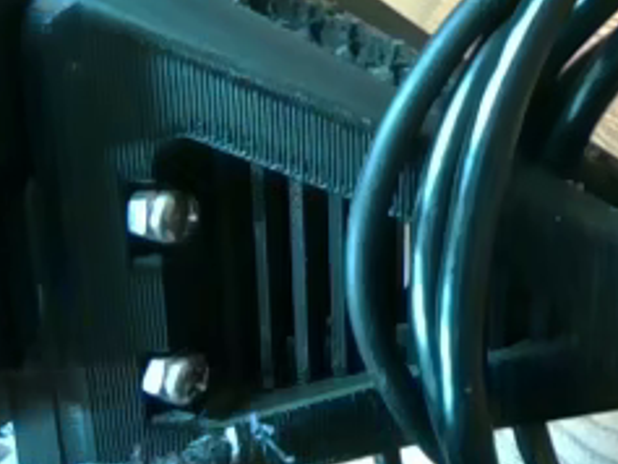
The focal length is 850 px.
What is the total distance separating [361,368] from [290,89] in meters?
0.036

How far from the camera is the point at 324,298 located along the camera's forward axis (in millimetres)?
106

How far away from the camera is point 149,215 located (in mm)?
97

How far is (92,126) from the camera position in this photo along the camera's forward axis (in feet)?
0.315

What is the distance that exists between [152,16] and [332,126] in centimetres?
2.3

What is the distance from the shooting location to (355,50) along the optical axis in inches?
4.28

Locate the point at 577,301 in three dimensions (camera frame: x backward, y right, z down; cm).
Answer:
(-8.9, 2.9, 0.8)

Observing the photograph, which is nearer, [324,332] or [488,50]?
[488,50]

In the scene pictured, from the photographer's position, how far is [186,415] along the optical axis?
0.110 metres

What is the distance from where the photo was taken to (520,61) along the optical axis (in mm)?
79

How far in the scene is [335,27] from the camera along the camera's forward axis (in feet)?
0.361

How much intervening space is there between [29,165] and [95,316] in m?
0.018

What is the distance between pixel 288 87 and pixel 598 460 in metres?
0.337

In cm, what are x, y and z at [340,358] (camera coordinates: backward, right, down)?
(-10.5, 0.4, 1.5)

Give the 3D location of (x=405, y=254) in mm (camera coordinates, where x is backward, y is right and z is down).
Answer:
(-89, 10, 2)

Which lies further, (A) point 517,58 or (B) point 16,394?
(B) point 16,394

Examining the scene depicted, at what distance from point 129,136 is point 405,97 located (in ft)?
0.099

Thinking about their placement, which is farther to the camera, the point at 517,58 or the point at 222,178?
the point at 222,178

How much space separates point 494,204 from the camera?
8.1 centimetres

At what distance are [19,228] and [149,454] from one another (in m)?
0.031

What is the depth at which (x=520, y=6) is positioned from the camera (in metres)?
0.080
